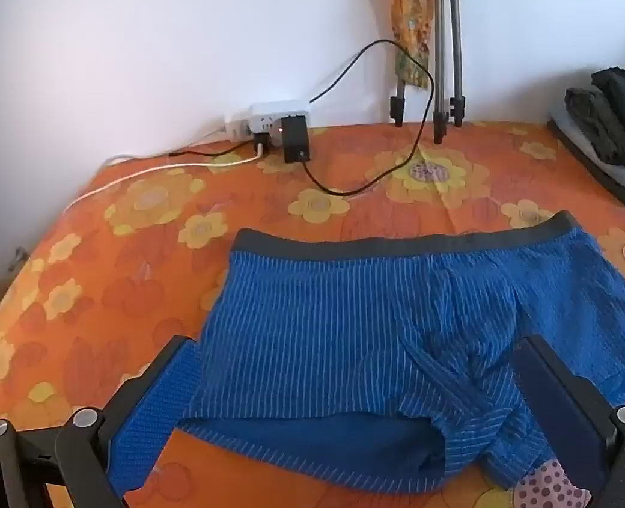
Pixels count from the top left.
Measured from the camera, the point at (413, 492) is 0.186 m away.
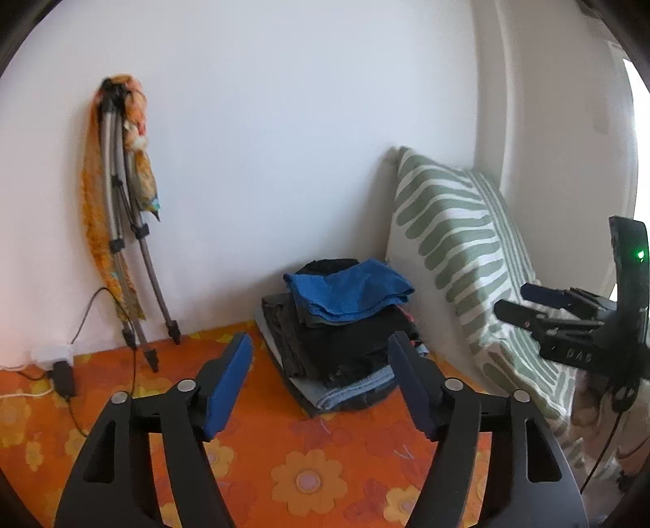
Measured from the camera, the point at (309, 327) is 0.379 m away.
